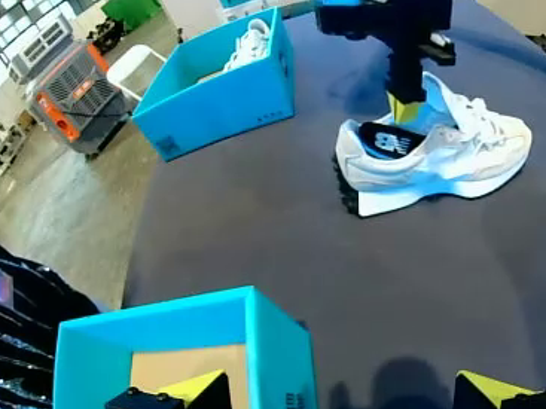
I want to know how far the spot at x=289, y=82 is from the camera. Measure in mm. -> The spot at x=289, y=82 sits about 619 millimetres away.
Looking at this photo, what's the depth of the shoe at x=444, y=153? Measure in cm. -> Looks like 32.0 centimetres.
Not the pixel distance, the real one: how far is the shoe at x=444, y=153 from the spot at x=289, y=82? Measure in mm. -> Roughly 391 millimetres.
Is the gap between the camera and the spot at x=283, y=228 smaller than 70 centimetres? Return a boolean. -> True
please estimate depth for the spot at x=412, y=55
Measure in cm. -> I'd say 23.9 centimetres.
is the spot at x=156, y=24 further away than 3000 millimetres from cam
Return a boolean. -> True
